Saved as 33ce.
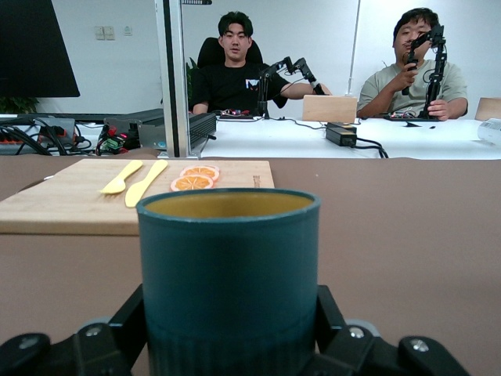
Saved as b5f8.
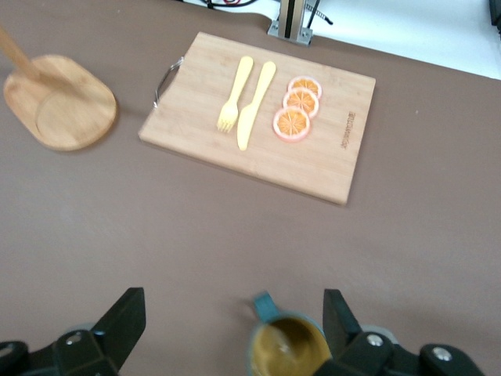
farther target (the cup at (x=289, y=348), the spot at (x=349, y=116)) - The spot at (x=349, y=116).
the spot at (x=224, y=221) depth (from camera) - 42.9 cm.
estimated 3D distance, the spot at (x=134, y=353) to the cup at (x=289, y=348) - 18.7 cm.
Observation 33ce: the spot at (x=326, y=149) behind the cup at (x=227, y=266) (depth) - 63.1 cm.
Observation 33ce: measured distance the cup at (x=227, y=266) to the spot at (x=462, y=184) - 51.5 cm.
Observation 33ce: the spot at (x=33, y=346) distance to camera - 10.0 cm.
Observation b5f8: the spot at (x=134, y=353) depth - 36.4 cm.
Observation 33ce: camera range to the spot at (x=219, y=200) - 15.8 cm.
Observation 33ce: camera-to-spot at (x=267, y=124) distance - 109.2 cm.
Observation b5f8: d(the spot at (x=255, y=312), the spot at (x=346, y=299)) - 11.9 cm.
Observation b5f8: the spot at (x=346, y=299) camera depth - 38.9 cm.
